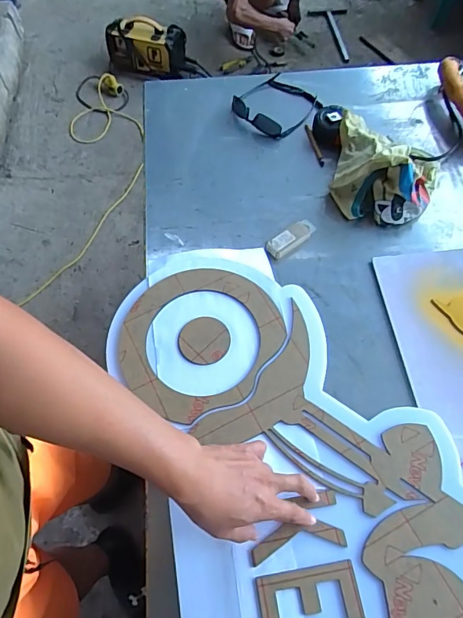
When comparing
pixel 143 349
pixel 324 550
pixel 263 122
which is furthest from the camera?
pixel 263 122

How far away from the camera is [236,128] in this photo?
35.82 inches

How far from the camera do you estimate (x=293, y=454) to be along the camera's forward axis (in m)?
0.546

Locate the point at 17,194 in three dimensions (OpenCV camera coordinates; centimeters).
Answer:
(-89.0, -47.7, 179.4)

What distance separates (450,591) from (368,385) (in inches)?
10.31

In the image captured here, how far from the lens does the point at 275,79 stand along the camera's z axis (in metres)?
0.981

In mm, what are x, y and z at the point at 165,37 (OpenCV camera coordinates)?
(-313, -1297, 2065)

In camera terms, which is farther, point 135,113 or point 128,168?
point 135,113

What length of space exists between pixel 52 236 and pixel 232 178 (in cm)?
113.4

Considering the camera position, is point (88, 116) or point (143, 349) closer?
point (143, 349)

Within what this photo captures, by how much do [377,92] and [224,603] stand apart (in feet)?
3.289

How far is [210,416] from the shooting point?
56.7 centimetres

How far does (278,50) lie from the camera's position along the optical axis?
2304 mm

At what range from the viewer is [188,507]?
41.0 centimetres

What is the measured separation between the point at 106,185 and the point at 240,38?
1.256 meters

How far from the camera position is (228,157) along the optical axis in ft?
2.865

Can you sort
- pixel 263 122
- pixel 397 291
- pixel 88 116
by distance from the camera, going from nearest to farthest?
pixel 397 291 → pixel 263 122 → pixel 88 116

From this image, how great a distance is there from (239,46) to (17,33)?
1129 millimetres

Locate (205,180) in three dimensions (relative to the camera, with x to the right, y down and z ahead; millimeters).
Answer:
(-49, -248, 834)

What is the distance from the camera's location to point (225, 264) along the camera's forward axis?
2.216ft

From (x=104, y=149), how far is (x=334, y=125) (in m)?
1.382

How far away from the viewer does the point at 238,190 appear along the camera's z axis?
834 mm
